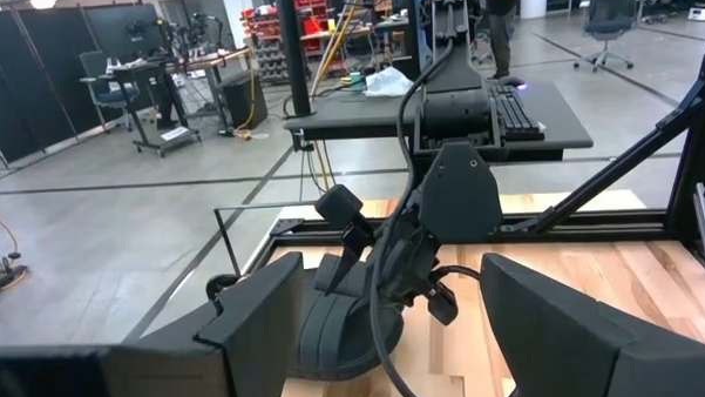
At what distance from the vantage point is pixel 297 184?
3104 mm

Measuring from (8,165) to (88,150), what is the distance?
0.821 meters

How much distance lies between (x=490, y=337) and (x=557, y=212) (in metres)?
0.265

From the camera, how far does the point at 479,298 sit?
1.893ft

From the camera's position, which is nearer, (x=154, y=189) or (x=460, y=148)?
(x=460, y=148)

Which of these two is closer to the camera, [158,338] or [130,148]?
[158,338]

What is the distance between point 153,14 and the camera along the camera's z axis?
156.04 inches

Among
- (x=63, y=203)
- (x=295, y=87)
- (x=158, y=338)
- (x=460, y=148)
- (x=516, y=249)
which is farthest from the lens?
(x=63, y=203)

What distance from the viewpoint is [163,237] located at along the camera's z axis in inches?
104.12

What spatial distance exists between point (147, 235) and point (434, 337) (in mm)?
2697

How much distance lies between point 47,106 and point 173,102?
1581 mm

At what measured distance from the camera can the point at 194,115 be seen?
188.12 inches

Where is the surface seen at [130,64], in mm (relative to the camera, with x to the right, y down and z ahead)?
(-2318, -1404, 3993)

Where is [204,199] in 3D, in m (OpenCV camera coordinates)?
(-1.204, 0.006, 3.114)

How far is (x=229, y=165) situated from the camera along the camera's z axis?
3.712 metres

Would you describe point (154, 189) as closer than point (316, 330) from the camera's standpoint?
No

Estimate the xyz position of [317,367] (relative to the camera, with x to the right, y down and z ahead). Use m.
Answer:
(-0.038, 0.184, 0.413)

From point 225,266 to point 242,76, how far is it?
3035mm

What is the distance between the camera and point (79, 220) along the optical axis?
3.087m

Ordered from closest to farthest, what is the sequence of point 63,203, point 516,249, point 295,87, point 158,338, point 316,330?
point 158,338
point 316,330
point 516,249
point 295,87
point 63,203

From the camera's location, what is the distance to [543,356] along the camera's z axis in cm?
7.6

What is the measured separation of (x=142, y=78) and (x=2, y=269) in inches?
96.00

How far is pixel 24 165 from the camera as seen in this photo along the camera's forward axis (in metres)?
4.628
